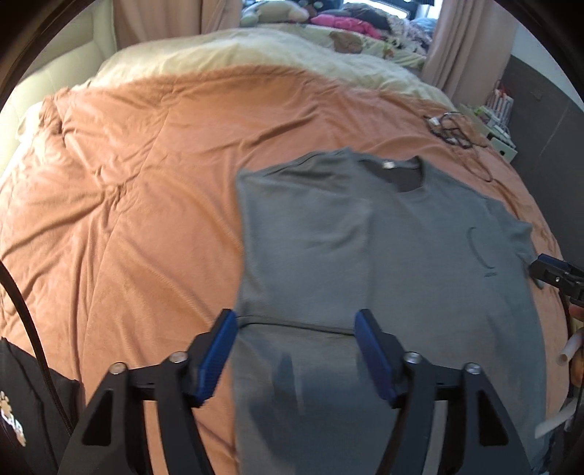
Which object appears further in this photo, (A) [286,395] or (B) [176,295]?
(B) [176,295]

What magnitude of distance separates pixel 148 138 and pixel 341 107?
47.0 centimetres

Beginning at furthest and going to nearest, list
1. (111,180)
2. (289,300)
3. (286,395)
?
(111,180) > (289,300) > (286,395)

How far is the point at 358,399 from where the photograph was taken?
174 mm

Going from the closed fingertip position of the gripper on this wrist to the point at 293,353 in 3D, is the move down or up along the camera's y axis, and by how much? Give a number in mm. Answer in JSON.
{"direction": "down", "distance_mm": 59}

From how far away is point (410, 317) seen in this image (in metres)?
0.222

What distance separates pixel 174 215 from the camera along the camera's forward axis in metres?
0.281

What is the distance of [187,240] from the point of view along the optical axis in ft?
0.859

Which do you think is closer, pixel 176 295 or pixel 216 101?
pixel 176 295

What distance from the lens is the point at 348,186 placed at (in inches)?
12.73

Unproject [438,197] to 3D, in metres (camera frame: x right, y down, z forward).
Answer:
(0.268, -0.101, 0.344)

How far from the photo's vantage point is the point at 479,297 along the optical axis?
240 millimetres

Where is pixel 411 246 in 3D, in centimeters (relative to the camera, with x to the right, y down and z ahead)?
(16.1, -0.8, 27.7)

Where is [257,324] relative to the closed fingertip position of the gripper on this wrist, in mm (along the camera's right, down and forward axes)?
(-34, 34, 74)

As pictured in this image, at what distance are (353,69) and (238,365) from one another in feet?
2.914

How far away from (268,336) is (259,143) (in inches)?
13.01

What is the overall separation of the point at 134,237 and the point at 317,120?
42.2 cm

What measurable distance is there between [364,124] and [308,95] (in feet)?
0.545

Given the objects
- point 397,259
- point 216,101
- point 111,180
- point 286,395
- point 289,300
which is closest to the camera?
point 286,395

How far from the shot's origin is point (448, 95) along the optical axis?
3.074 ft

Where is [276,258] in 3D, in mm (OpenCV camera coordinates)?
(-18, 6, 246)

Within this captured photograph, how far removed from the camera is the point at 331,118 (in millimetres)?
443

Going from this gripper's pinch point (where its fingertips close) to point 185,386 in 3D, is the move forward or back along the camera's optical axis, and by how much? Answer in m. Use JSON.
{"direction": "back", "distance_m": 0.070}

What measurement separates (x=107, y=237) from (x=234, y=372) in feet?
0.897

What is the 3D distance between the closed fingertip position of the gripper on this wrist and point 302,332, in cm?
8.6

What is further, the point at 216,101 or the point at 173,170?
the point at 216,101

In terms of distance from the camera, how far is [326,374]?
18.6cm
